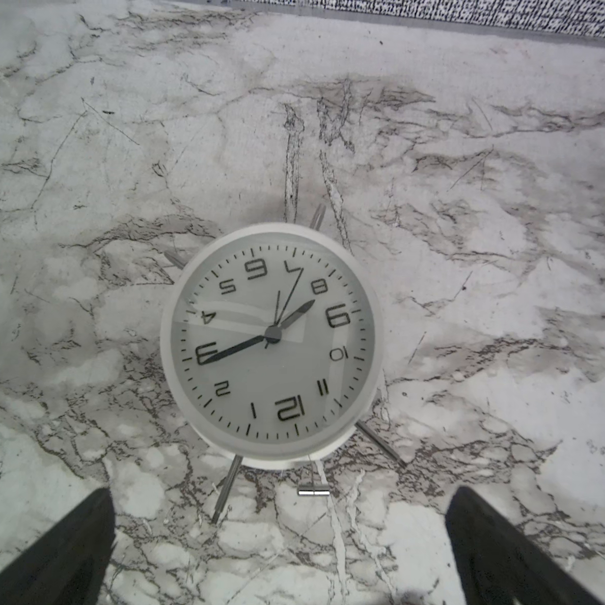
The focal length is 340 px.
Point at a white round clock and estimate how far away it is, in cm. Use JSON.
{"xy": [271, 329], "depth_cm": 15.9}
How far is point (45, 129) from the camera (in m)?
0.25
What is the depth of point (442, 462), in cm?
18.5
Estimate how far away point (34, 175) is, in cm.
23.8
